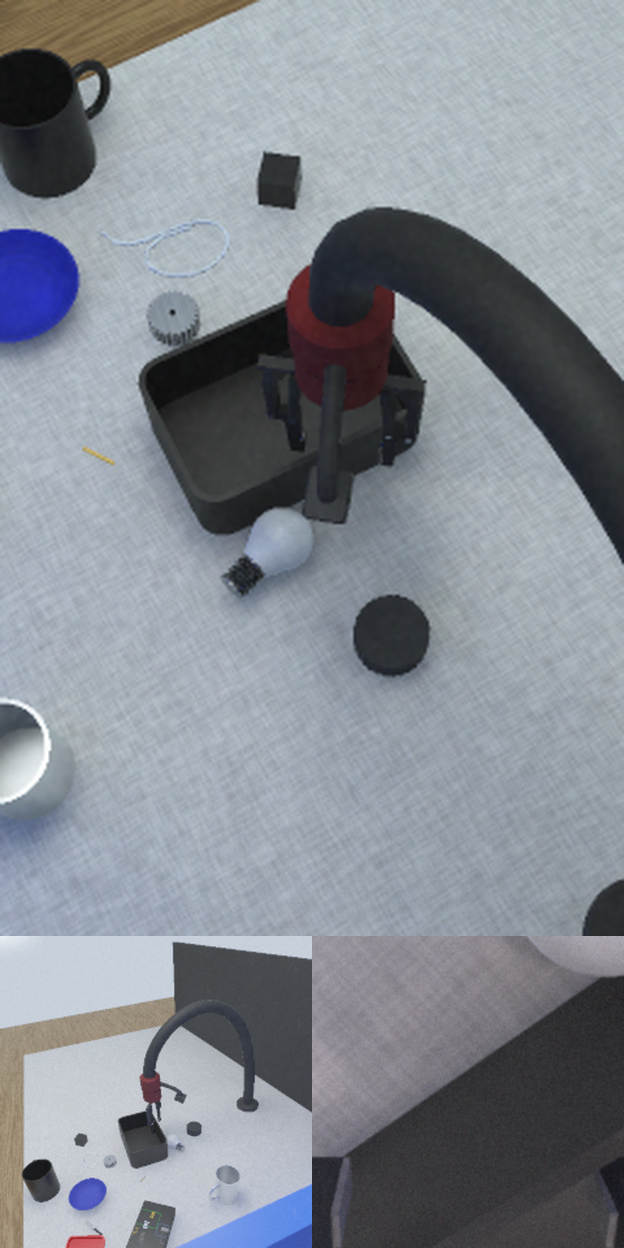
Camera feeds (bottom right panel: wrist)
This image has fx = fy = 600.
Using depth, how far is the spot at (430, 1079) from the spot at (512, 1191)? Use cm. Answer in JSON.
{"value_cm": 7.6}
Estimate the camera's range to the spot at (526, 1000). Use cm. Answer in JSON.
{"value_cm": 18.9}
Which of the spot at (430, 1079) and the spot at (512, 1191) is at the front, depth-wise? Answer in JSON.
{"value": "spot at (512, 1191)"}
I'd like the distance from the camera to the spot at (429, 942). Use cm. Answer in JSON.
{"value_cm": 17.9}
